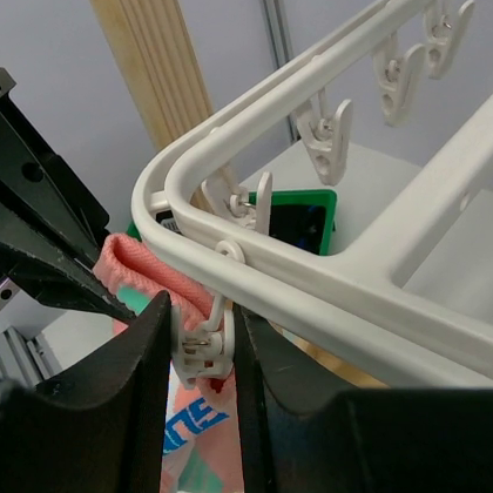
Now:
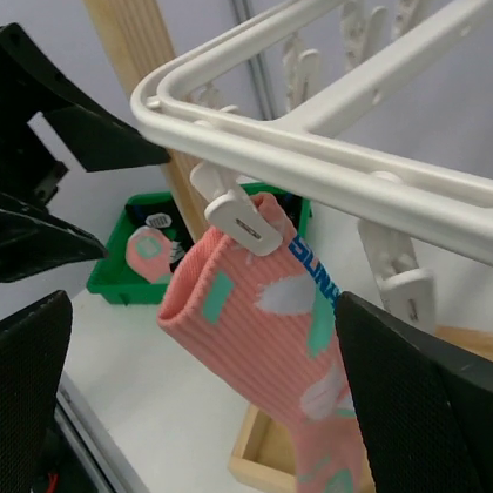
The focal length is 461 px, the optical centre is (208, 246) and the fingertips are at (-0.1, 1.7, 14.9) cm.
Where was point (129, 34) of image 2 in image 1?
[144, 42]
